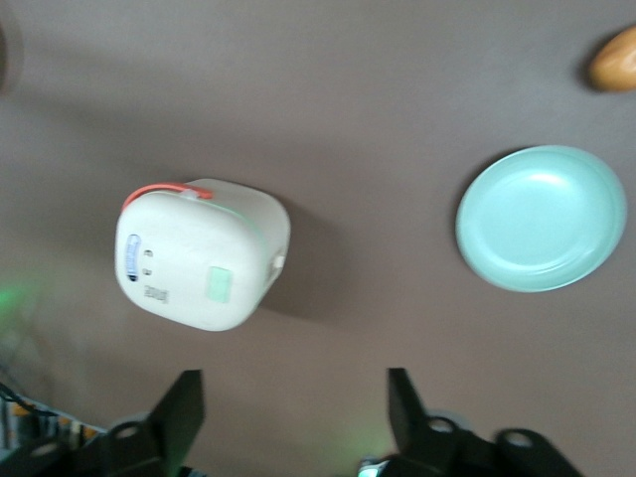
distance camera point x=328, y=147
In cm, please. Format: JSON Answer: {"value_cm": 56.3}
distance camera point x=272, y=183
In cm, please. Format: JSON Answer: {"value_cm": 59.7}
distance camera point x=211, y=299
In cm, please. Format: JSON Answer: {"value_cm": 46.1}
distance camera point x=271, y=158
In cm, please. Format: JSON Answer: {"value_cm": 58.6}
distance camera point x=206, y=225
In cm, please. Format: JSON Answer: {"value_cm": 44.0}
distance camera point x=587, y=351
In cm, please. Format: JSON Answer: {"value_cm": 56.8}
